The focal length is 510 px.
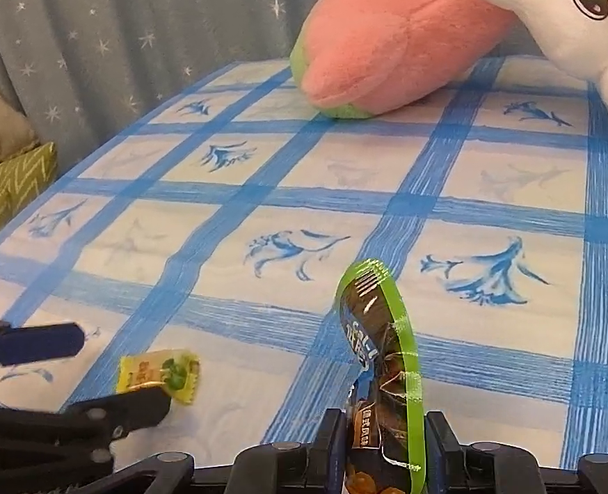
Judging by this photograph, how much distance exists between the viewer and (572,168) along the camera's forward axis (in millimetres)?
316

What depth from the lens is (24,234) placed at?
1.369 feet

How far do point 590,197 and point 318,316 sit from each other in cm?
18.3

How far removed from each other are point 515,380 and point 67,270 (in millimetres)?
305

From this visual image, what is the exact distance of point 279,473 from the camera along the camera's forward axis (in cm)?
8.5

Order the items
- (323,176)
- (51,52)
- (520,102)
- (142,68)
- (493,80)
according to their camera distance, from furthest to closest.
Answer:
1. (51,52)
2. (142,68)
3. (493,80)
4. (520,102)
5. (323,176)

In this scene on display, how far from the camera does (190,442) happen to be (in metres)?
0.214

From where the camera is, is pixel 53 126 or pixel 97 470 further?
pixel 53 126

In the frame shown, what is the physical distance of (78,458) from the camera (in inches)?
6.26

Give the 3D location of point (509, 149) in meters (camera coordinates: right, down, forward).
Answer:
(0.146, -0.073, 0.351)

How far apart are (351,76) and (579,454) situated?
0.285 metres

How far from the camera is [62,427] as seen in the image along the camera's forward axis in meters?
0.164

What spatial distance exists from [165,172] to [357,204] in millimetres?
192

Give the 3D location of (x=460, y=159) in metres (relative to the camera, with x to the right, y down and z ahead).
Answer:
(0.108, -0.063, 0.351)

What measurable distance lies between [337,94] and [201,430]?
24.6 centimetres

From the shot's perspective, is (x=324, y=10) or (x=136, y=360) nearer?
(x=136, y=360)

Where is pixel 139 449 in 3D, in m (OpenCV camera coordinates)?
(-0.077, 0.089, 0.216)

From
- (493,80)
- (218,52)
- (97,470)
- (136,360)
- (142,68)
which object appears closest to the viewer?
(97,470)

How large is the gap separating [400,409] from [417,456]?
0.54 inches

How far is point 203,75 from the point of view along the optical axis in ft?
2.607

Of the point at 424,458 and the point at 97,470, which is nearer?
the point at 424,458

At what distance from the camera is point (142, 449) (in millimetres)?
216

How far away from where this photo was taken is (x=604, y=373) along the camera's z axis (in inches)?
7.42
